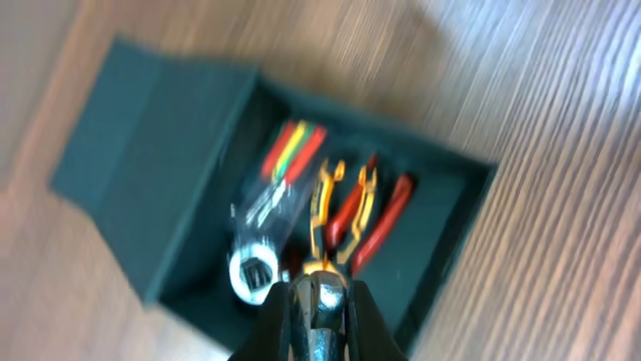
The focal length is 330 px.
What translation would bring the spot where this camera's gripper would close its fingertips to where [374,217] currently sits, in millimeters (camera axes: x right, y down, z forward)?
(45, -4, 175)

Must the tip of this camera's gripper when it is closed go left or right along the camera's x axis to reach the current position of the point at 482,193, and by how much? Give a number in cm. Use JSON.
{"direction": "right", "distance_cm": 10.1}

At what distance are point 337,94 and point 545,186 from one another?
0.196 meters

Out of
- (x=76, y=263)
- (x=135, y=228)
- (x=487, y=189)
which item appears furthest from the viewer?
(x=76, y=263)

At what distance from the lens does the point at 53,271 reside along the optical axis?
365 millimetres

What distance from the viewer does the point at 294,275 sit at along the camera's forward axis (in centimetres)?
27.0

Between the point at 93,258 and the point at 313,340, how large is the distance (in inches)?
15.17

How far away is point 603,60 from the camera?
0.867ft

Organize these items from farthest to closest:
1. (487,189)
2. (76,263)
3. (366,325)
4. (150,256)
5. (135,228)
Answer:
(76,263) → (135,228) → (150,256) → (487,189) → (366,325)

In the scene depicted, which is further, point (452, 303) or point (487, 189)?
point (452, 303)

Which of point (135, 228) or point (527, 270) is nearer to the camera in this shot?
point (527, 270)

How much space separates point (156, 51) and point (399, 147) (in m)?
0.291

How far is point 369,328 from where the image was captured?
6.4cm

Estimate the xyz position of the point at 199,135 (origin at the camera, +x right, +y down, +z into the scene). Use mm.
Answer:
(-98, -37, 262)

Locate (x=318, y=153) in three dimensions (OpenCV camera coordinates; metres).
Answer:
(-0.002, -0.023, 0.273)

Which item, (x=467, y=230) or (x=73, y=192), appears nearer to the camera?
(x=467, y=230)

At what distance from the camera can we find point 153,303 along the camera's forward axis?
9.56 inches

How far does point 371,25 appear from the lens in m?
0.312

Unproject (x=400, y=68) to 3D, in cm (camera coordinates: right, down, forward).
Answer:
(7.3, -10.5, 30.1)

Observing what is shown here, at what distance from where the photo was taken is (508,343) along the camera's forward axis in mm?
258

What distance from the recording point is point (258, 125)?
27.1 cm

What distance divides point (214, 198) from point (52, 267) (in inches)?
10.29

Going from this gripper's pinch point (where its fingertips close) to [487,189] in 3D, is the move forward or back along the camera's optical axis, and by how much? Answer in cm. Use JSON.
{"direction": "forward", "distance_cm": 10.5}

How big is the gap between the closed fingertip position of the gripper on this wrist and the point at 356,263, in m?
0.180

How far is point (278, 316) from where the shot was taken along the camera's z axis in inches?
2.69

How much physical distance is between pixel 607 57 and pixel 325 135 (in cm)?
24.0

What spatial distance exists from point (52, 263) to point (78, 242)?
4.2 centimetres
